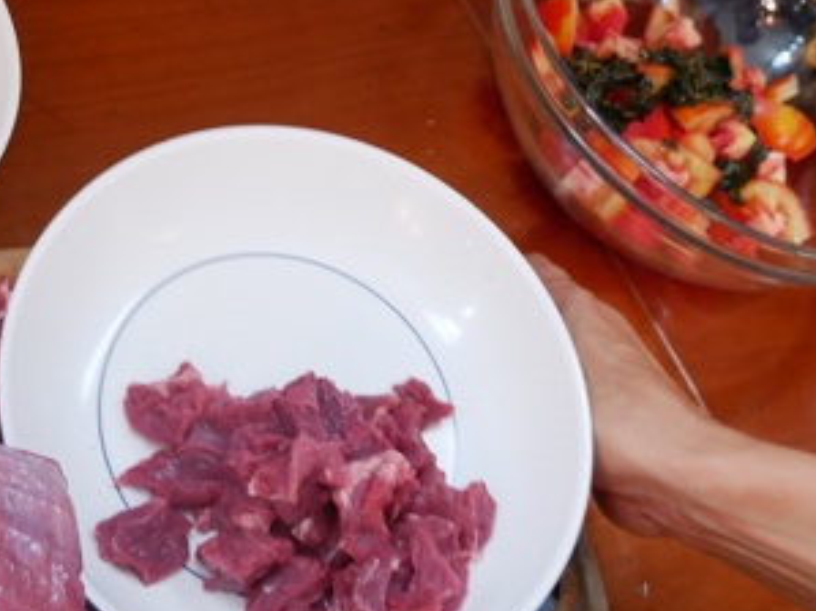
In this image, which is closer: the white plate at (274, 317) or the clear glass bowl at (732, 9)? the white plate
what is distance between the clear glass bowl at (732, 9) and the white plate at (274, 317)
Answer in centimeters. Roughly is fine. ~32 cm
